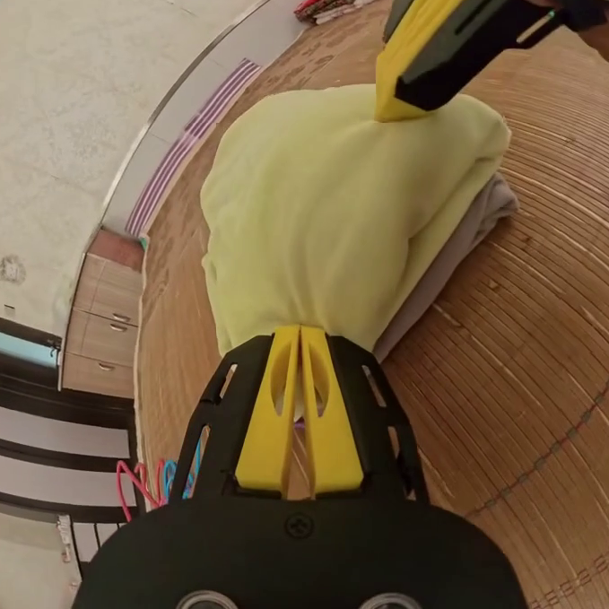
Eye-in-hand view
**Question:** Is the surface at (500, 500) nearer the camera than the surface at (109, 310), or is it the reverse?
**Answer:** The surface at (500, 500) is nearer.

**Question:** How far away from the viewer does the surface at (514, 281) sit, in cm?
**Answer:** About 13.7 centimetres.

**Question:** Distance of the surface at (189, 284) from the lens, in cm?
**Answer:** It's roughly 55.2 centimetres from the lens.

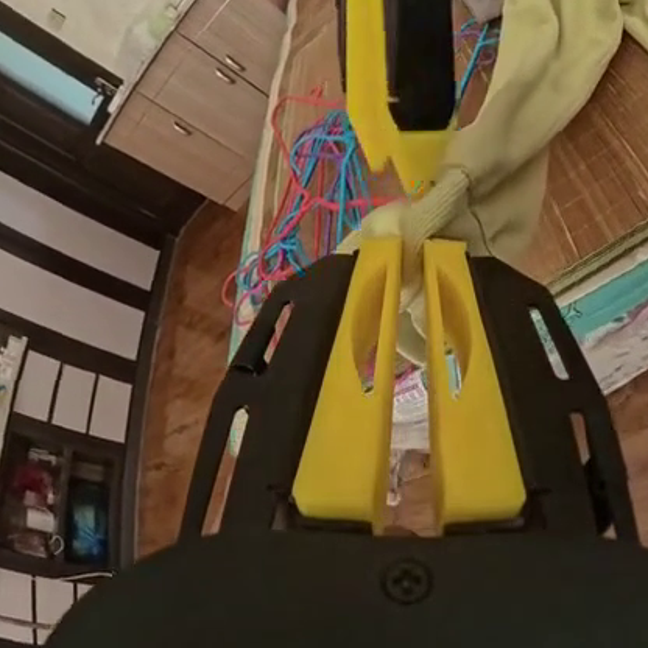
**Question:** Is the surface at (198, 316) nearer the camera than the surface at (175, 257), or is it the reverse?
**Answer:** The surface at (198, 316) is nearer.

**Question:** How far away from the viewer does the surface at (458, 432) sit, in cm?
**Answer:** About 7.4 centimetres.

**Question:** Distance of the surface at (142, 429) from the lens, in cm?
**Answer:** It's roughly 255.2 centimetres from the lens.

